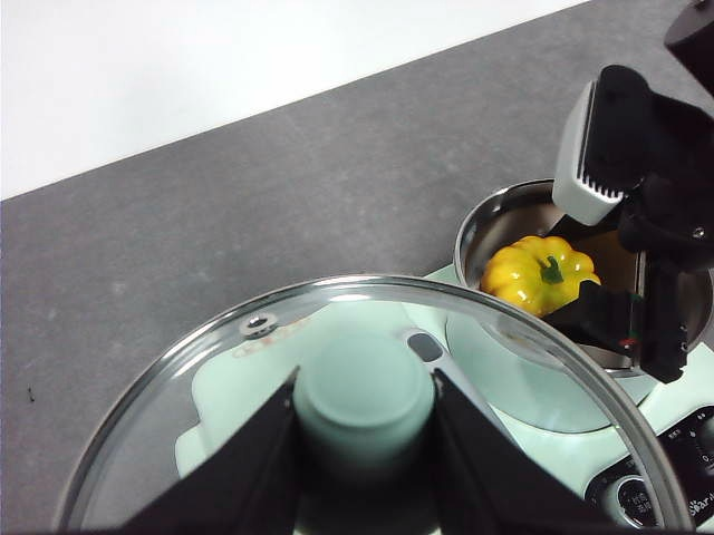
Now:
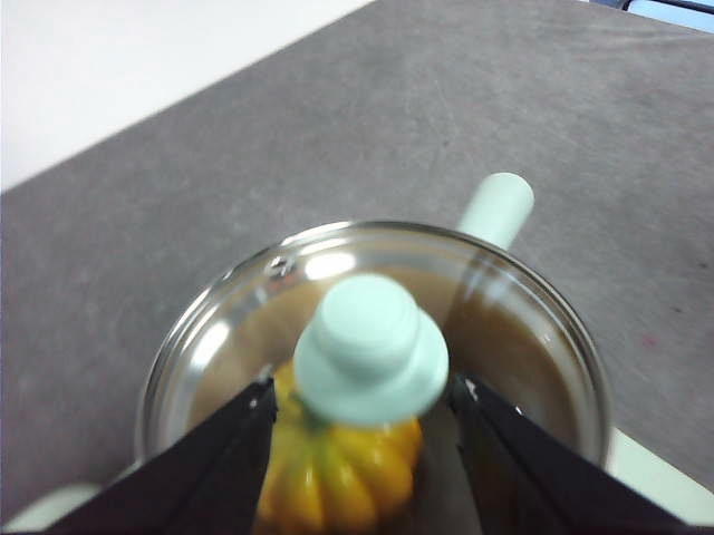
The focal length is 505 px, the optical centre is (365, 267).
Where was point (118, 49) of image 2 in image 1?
[389, 13]
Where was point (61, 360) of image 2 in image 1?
[330, 224]
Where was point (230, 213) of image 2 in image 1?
[446, 154]
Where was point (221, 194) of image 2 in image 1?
[441, 139]
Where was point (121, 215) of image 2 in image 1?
[368, 138]
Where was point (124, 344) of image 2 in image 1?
[370, 224]
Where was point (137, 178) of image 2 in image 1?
[380, 114]
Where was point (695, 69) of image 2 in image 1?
out of view
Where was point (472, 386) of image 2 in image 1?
on the gripper
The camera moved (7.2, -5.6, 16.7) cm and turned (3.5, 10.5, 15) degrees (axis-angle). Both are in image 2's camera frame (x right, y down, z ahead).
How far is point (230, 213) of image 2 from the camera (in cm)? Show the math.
Same point in image 1: (446, 154)
Lens distortion: small
With the camera's turn undone = (446, 154) rotated by (-3.5, -10.5, -15) degrees = (326, 182)
Disparity in x = 326 - 230 = 96 px
Pixels from centre = 326 - 365 = -39 px
Depth = (focal length * move right - pixels from centre * move ahead) / disparity = (505 * 7.2 - (-39) * 16.7) / 96 = (3636 - (-651.3)) / 96 = 4287.3 / 96 = 44.7 cm
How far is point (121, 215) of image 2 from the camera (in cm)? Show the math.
Same point in image 1: (368, 138)
Lens distortion: small
With the camera's turn undone = (368, 138) rotated by (-3.5, -10.5, -15) degrees = (246, 184)
Disparity in x = 246 - 121 = 125 px
Pixels from centre = 246 - 365 = -119 px
Depth = (focal length * move right - pixels from centre * move ahead) / disparity = (505 * 7.2 - (-119) * 16.7) / 125 = (3636 - (-1987.3)) / 125 = 5623.3 / 125 = 45.0 cm
